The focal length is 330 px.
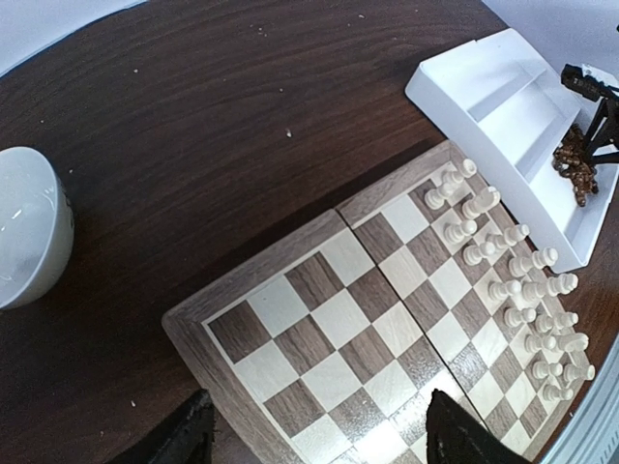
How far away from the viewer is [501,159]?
274 mm

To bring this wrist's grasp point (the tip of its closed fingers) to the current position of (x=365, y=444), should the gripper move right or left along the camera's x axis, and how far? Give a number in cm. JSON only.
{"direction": "right", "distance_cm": 3.1}

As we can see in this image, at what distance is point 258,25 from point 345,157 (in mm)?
198

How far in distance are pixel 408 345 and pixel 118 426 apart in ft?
0.725

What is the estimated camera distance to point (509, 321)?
9.07 inches

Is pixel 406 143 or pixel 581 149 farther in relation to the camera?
pixel 581 149

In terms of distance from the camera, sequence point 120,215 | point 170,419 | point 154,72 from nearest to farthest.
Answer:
point 170,419
point 120,215
point 154,72

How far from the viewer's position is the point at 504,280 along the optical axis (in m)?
0.246

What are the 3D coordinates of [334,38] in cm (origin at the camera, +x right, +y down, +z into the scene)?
(1.9, -23.4, 32.6)

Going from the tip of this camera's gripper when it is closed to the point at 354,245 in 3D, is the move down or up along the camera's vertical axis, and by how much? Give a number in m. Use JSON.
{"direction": "up", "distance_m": 0.050}

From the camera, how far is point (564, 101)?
1.222 feet

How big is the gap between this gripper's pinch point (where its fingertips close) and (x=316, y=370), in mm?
111

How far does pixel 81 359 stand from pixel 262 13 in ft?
1.313

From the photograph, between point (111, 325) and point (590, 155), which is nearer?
point (111, 325)

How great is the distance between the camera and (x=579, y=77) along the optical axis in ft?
0.851

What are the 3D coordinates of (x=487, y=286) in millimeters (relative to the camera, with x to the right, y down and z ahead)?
(139, 37, 241)

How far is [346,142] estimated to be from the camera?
0.283m

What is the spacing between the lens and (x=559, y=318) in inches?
8.55

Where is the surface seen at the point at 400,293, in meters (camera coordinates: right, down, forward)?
(0.059, 0.037, 0.225)

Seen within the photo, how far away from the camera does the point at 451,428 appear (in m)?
0.072

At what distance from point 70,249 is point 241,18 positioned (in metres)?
0.306

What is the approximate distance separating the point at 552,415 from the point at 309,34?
47.0 centimetres

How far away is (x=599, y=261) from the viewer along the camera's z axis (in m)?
0.318

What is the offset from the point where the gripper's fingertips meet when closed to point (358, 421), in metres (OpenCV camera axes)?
(0.026, 0.068, 0.101)

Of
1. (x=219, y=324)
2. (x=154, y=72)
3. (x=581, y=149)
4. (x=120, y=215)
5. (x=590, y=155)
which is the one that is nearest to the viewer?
(x=219, y=324)

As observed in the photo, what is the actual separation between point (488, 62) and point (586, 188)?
0.222 meters

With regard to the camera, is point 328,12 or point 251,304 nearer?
point 251,304
